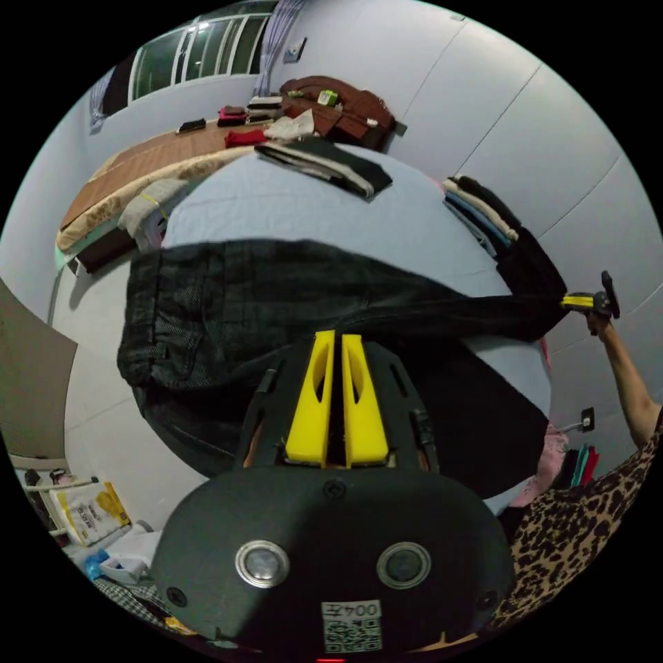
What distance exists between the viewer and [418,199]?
2.008 feet

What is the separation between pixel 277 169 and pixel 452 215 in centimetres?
75.2

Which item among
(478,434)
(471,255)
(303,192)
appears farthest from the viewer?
(471,255)

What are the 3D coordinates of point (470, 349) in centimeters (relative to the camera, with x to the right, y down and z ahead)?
(29.4, 2.4, 36.6)

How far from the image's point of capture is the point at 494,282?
606 millimetres

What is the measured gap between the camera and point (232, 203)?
1.127 ft

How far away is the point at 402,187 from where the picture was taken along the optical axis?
24.04 inches

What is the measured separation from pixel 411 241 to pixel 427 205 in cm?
34.2

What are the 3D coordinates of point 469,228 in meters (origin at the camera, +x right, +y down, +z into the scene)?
(0.616, -0.509, 0.684)

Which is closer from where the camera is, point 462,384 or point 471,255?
point 462,384

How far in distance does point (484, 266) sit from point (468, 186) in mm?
396

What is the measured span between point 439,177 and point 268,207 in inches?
51.96

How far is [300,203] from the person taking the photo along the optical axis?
0.400 metres

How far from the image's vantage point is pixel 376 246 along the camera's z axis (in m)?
0.420

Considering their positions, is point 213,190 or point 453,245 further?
point 453,245

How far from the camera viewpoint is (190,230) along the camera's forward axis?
29.1cm

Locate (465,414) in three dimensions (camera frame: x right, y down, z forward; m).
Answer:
(0.247, 0.147, 0.307)

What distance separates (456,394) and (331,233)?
419 millimetres

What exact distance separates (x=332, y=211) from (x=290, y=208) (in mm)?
105

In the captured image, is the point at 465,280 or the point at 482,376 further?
the point at 465,280

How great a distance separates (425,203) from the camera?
0.620 m

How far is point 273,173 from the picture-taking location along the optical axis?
0.417 meters

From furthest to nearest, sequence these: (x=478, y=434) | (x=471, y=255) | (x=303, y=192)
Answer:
(x=471, y=255), (x=303, y=192), (x=478, y=434)
